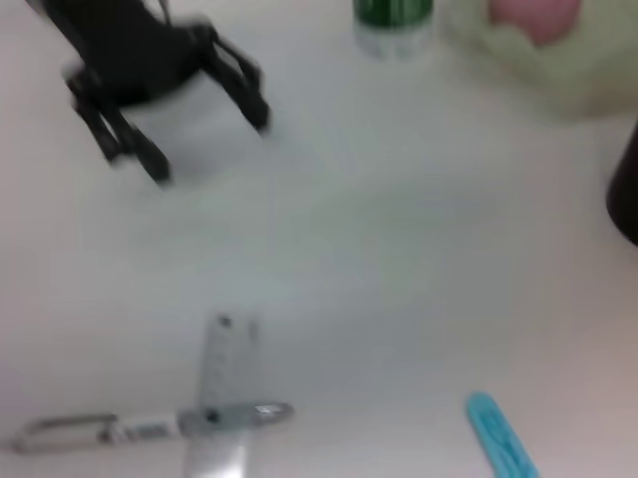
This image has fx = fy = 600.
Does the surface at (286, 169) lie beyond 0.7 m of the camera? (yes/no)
no

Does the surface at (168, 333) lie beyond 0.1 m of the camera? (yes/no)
yes

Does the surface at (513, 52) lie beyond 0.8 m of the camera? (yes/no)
no

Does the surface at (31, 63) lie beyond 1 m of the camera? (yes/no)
no

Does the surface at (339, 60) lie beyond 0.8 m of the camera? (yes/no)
no

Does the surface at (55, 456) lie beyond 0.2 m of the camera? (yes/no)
yes

